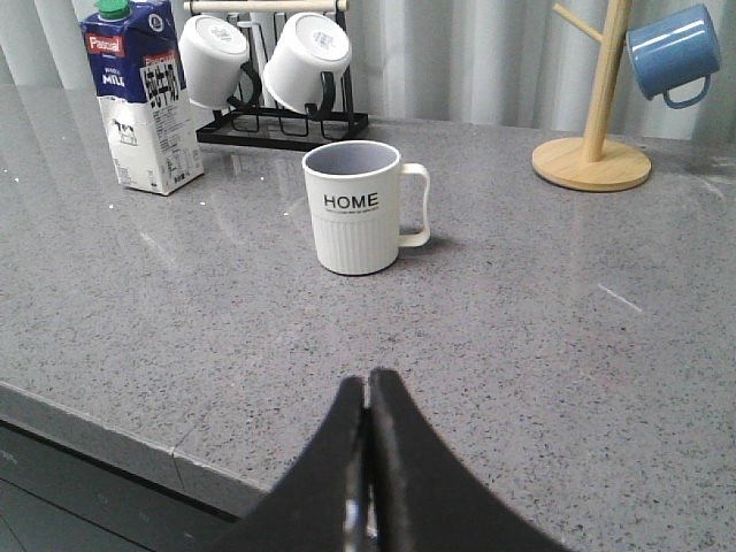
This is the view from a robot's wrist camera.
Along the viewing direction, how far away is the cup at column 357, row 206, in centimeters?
Maybe 43 centimeters.

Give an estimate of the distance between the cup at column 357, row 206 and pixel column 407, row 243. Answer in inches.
About 3 inches.

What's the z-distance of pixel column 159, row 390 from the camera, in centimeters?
Close to 38 centimeters.

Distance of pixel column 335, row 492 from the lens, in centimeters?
It's about 7 centimeters away.

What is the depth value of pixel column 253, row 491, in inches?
Roughly 12 inches.

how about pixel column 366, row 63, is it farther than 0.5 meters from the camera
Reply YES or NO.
YES

